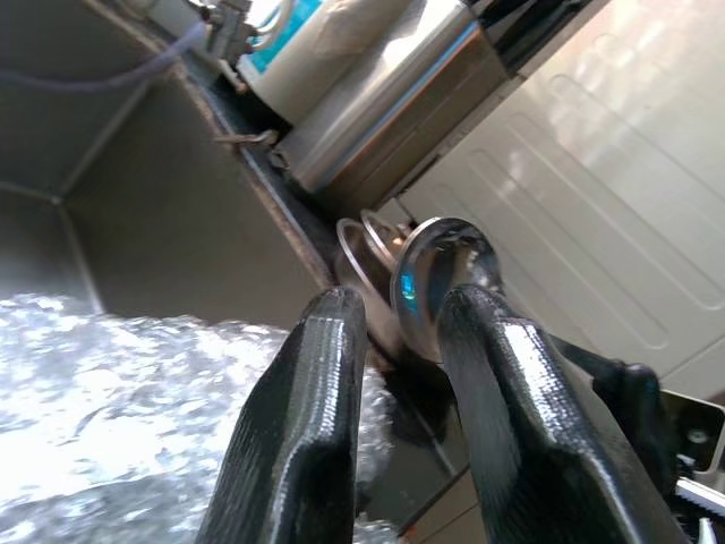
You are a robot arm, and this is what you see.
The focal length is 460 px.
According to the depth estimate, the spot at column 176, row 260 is 435 mm from the camera.
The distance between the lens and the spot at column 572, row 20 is 465 mm.
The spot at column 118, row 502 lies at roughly 95 mm from the camera.
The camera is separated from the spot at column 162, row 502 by 100 mm.
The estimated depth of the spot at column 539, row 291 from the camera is 708 mm.
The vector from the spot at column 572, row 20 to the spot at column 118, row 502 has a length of 551 mm.
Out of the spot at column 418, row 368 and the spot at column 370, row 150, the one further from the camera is the spot at column 370, row 150.
